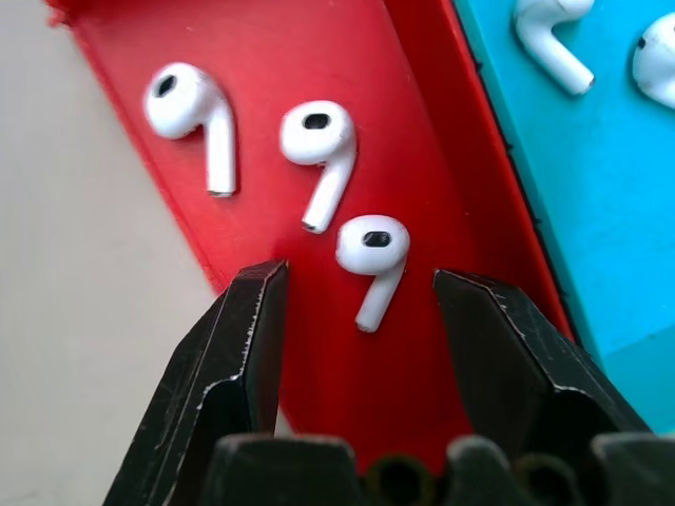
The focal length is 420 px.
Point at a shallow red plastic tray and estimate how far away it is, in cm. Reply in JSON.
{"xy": [392, 60], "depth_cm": 10.4}
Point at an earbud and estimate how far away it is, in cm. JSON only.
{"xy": [184, 99], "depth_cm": 9.6}
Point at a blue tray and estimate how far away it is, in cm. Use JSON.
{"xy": [594, 155], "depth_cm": 10.4}
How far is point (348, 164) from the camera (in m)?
0.104
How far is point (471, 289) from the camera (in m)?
0.084
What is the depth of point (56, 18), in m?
0.098
